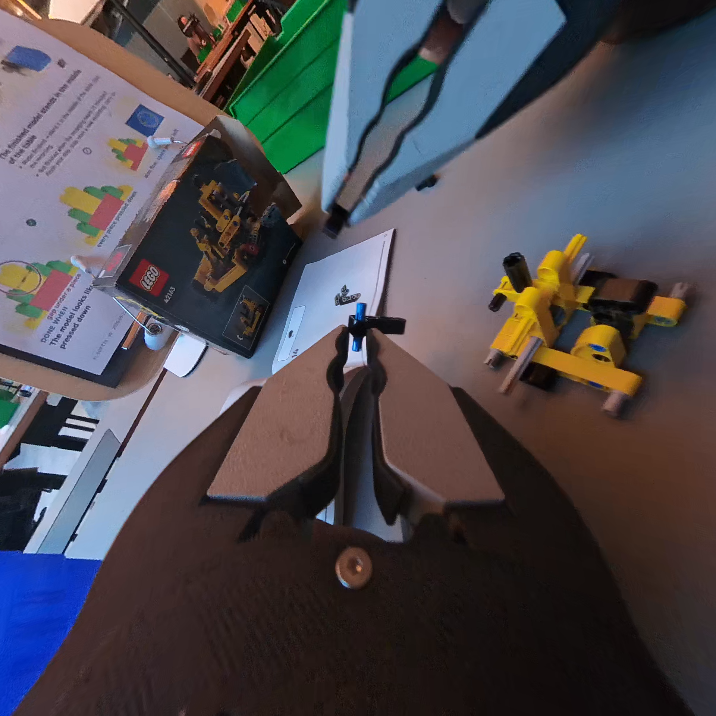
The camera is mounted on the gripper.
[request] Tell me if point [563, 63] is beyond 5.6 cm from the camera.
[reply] yes
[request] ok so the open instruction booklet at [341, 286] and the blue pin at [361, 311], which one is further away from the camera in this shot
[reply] the open instruction booklet
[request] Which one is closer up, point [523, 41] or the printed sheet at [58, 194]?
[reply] point [523, 41]
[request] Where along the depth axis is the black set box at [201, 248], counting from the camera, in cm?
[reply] 24.3 cm
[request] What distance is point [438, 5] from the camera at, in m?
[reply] 0.101 m
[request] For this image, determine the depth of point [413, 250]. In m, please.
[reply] 0.219 m
